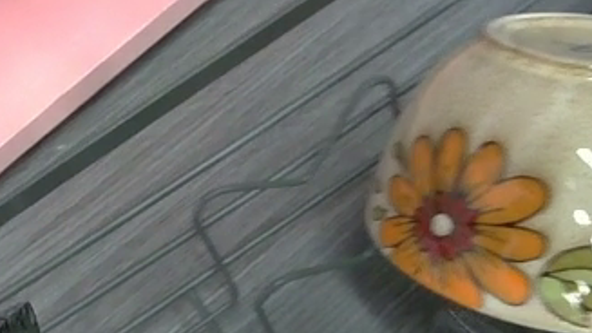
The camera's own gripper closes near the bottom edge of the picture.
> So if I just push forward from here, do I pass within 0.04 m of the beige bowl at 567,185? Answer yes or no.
no
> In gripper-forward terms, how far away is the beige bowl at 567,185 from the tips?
4 cm
